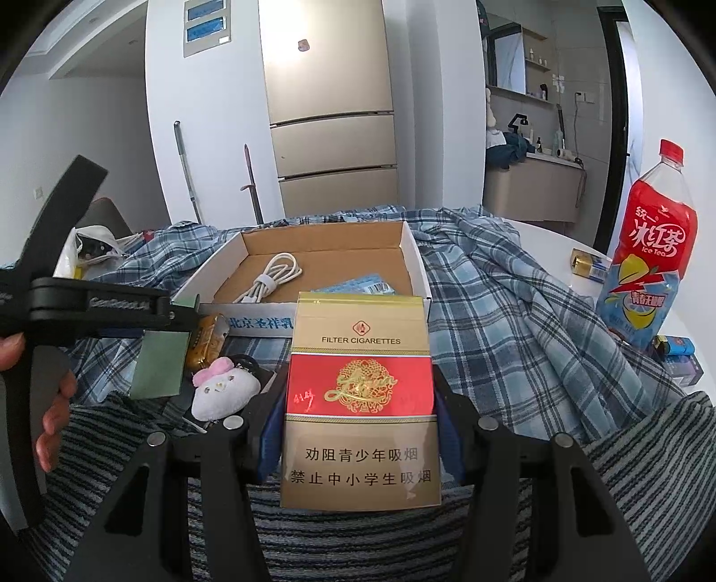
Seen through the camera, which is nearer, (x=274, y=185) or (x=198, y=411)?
(x=198, y=411)

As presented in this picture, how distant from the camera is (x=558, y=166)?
3.762 feet

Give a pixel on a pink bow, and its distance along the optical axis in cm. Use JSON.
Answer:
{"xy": [214, 370], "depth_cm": 15.1}

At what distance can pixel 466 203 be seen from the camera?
1.310 meters

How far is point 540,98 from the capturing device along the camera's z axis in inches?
48.94

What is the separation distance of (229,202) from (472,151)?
57.83 inches

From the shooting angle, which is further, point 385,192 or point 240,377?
point 385,192

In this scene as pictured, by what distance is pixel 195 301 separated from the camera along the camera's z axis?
8.33 inches

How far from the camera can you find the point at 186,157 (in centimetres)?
134.3

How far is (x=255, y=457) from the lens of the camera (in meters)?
0.065

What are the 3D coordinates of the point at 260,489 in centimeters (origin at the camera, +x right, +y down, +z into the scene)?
(-5.0, 9.8, 11.0)

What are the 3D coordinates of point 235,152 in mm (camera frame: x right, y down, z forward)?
(-743, -893, 1389)

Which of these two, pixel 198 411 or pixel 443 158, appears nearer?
pixel 198 411

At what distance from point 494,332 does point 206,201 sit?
1851 millimetres

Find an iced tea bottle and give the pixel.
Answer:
(649, 251)

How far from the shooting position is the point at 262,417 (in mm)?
79

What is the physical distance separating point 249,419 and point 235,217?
1.821m

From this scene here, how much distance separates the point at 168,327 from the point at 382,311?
5.66 inches

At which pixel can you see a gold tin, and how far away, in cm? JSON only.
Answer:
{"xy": [206, 340], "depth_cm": 19.4}

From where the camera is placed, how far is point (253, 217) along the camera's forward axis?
1.639 metres
